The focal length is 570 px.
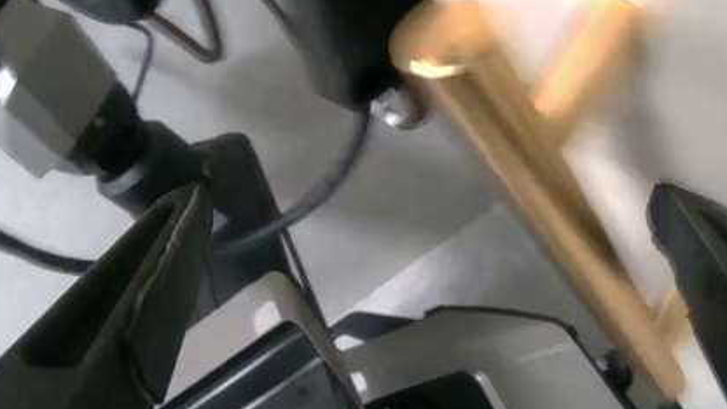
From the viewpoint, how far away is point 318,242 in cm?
88.5

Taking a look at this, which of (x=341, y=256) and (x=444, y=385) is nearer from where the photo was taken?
(x=444, y=385)

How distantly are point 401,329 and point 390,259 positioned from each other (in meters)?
0.312

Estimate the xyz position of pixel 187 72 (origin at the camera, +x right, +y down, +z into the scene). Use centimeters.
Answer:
(-19.4, -14.6, 64.7)

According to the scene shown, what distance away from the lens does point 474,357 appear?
1.838 ft

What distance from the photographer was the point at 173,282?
0.103 m

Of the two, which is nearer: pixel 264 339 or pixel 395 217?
pixel 264 339

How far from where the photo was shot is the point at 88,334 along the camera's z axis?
0.279 ft

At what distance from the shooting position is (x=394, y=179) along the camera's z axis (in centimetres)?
83.5

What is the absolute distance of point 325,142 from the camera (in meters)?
0.760

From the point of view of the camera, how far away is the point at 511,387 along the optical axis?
524 mm

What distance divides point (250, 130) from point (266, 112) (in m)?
0.032

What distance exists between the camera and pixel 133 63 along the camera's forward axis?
2.051 ft

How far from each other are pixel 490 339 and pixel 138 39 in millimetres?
477

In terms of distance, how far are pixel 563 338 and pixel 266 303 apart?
0.913 ft

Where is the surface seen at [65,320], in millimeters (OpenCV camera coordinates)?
(-43, 17, 85)

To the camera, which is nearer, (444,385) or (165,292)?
(165,292)

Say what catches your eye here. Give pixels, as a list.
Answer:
- handle (526, 205)
